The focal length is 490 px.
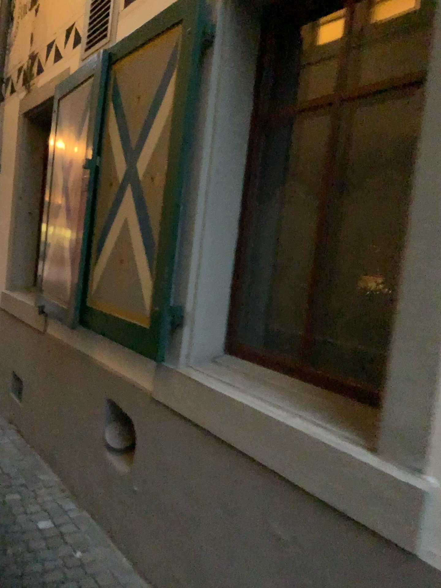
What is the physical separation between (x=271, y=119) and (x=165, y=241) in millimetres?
674

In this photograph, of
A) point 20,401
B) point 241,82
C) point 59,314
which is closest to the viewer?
point 241,82

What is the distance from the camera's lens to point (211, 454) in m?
1.74

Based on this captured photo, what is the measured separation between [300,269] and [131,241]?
85 centimetres

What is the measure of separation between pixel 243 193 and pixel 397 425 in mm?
1252

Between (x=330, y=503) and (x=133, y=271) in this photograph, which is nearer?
(x=330, y=503)

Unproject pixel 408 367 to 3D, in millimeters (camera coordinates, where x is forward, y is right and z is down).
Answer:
(1168, 452, 191)

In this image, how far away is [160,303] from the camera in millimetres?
1970

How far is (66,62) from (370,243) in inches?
108

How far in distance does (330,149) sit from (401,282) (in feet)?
2.45

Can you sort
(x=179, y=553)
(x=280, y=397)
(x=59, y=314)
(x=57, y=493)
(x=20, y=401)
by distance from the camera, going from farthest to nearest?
(x=20, y=401), (x=59, y=314), (x=57, y=493), (x=179, y=553), (x=280, y=397)

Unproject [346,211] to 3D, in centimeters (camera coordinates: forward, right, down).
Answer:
(167, 44, -26)

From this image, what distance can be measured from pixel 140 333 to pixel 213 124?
94 centimetres

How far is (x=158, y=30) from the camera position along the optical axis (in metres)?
2.20

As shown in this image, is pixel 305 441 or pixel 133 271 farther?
pixel 133 271

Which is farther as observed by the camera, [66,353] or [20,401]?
[20,401]

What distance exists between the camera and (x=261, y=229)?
2166mm

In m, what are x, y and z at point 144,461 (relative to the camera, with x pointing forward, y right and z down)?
(2.13, -0.33, 0.76)

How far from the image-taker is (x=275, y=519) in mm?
1461

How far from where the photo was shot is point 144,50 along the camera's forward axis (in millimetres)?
2303

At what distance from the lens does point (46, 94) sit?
3.78m

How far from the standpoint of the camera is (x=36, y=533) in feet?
7.62

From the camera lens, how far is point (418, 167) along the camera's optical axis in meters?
1.17
